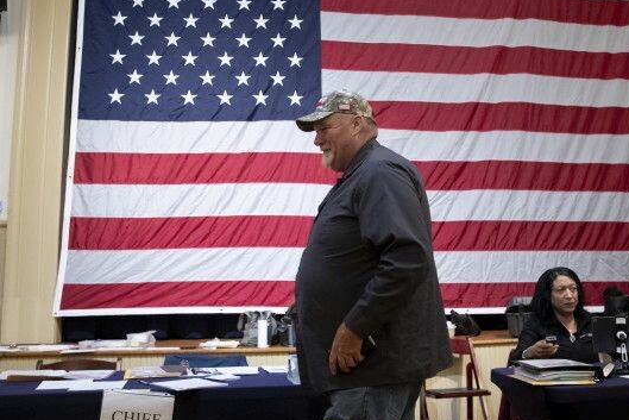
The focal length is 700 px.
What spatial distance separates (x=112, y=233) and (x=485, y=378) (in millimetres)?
2687

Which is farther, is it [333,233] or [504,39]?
[504,39]

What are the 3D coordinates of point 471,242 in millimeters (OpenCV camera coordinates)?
(1152, 235, 5087)

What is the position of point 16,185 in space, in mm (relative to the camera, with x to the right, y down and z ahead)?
(-2031, -175, 4922)

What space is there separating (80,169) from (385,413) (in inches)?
141

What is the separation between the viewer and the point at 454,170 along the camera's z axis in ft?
16.9

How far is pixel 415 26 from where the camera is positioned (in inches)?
209

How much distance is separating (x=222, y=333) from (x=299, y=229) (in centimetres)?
91

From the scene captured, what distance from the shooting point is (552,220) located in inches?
204

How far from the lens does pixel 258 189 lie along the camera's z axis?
4.99 m

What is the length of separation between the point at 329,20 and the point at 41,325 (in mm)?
2957

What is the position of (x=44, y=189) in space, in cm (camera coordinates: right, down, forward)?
(-186, -14, 497)

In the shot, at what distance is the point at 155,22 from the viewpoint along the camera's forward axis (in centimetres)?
514

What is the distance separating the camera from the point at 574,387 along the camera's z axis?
7.30ft

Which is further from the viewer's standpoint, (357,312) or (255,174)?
(255,174)

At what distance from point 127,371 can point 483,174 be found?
324 centimetres

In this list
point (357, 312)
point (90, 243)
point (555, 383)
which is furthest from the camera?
point (90, 243)

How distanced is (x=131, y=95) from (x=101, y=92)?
7.9 inches

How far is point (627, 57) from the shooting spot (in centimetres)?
545

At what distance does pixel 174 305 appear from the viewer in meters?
4.84

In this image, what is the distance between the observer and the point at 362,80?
204 inches

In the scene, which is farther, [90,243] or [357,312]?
[90,243]

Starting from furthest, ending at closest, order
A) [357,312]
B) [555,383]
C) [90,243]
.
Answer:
1. [90,243]
2. [555,383]
3. [357,312]
